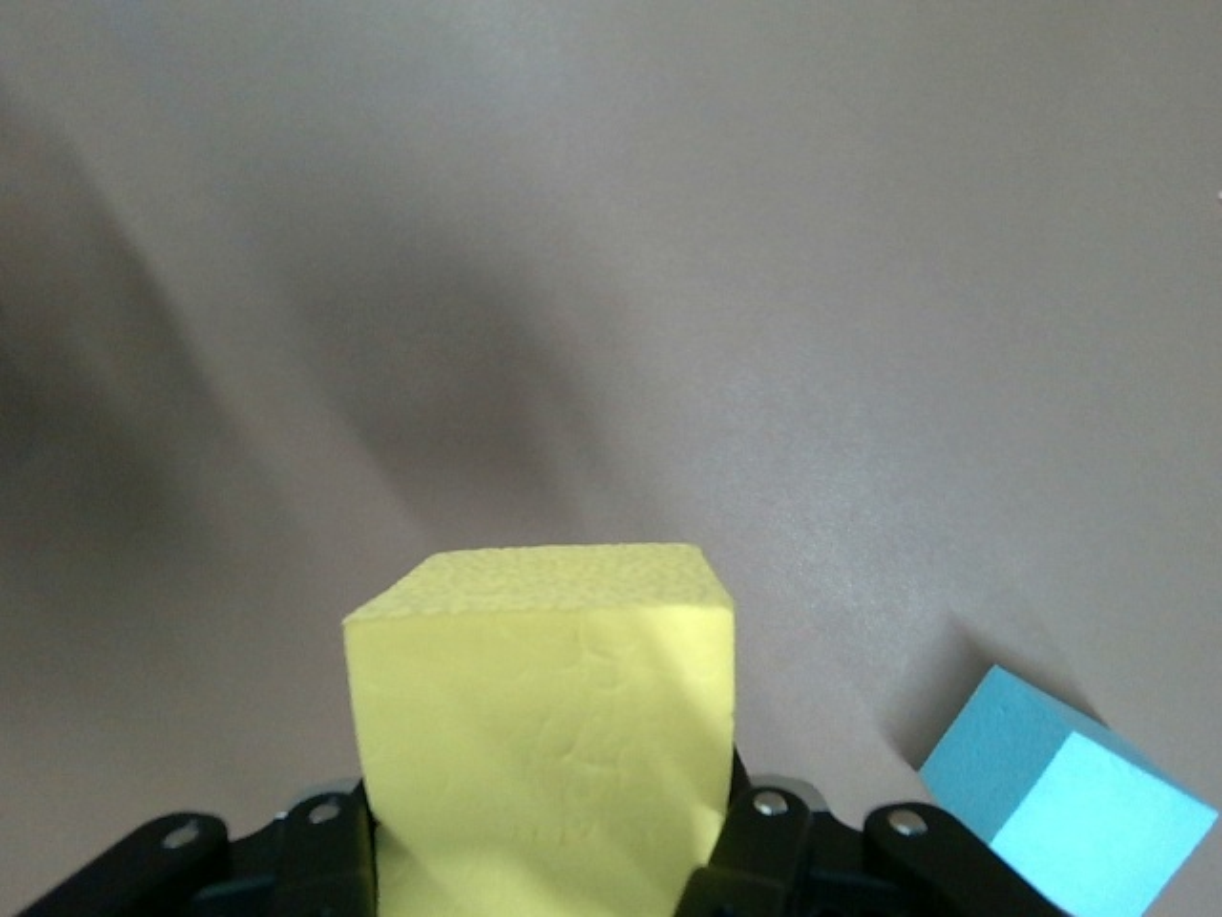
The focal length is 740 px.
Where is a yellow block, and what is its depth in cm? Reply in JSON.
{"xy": [545, 688], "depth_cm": 10.6}
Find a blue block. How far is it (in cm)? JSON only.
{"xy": [1058, 793], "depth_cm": 25.8}
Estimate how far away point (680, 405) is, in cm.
30.3
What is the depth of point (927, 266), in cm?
29.2
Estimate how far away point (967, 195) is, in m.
0.29
